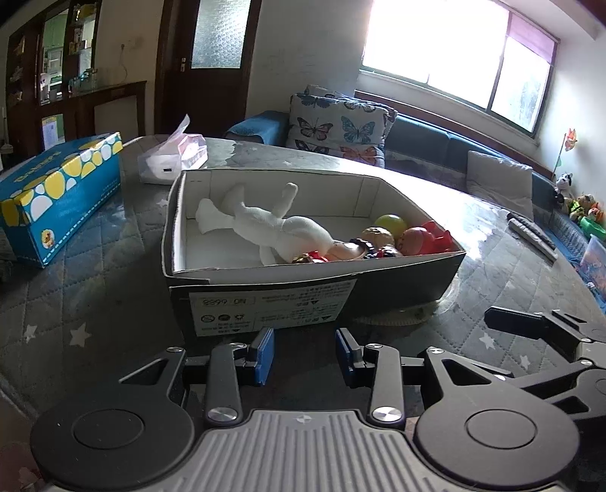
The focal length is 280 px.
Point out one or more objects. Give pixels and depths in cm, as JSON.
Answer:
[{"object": "plastic-wrapped tissue pack", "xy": [174, 161], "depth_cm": 38.3}, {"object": "red toy", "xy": [436, 238], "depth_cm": 28.0}, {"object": "black cardboard box", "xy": [398, 282], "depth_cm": 23.5}, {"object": "yellow-green ball", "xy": [390, 223], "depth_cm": 32.2}, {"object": "white plush toy", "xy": [273, 223], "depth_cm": 27.5}]

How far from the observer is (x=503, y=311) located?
18.3cm

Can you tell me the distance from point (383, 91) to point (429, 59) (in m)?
0.64

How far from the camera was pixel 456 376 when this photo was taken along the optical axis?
0.261 feet

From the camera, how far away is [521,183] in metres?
1.54

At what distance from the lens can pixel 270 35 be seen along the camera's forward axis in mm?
1510

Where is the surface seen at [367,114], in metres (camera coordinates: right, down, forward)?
(0.364, -0.900, 1.498)

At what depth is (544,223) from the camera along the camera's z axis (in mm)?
1646

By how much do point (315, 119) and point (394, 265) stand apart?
1.58 m

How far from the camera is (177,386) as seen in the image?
0.245ft

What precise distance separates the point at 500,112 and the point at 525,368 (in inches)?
120.44

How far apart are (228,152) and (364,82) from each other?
2173 mm

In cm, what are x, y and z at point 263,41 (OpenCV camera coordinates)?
(-31.4, -160.8, 154.1)

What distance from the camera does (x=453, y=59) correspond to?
6.206ft

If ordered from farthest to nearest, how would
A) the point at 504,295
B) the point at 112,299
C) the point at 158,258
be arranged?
the point at 504,295 → the point at 158,258 → the point at 112,299

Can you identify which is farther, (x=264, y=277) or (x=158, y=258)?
(x=158, y=258)

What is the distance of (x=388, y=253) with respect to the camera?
26.3cm

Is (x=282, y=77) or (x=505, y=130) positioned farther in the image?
(x=505, y=130)
